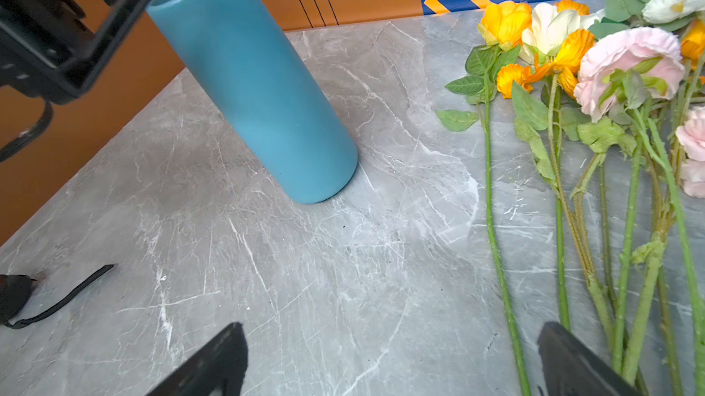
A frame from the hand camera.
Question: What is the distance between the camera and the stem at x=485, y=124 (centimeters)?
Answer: 34.1 centimeters

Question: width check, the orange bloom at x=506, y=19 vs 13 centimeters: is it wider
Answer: no

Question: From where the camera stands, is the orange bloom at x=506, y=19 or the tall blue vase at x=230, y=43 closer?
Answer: the tall blue vase

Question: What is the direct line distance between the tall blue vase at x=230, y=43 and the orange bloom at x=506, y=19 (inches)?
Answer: 13.0 inches

